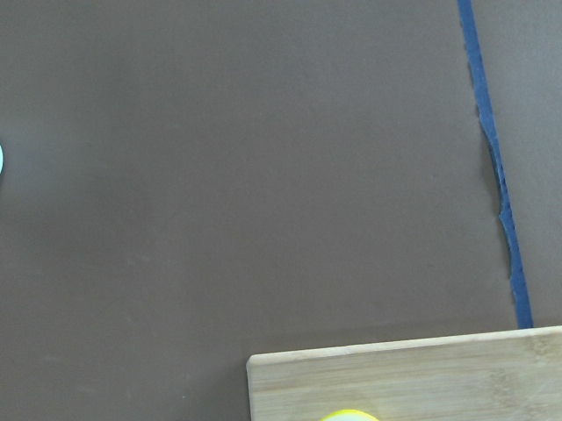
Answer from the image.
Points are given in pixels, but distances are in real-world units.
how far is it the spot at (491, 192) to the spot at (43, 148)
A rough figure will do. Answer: 33 centimetres
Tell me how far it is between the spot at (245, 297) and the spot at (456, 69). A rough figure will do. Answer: 22 centimetres
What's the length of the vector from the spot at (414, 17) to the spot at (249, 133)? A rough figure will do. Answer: 15 centimetres
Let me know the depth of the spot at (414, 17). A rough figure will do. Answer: 30 centimetres
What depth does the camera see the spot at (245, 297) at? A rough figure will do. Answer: 29 centimetres
